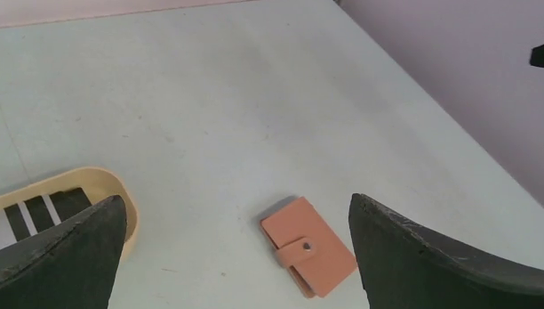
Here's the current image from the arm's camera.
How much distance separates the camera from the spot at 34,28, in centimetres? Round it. About 53 cm.
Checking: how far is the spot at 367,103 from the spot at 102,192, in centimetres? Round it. Estimated: 45 cm.
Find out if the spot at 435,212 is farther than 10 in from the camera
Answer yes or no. Yes.
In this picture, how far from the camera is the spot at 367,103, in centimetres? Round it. Its depth is about 67 cm.
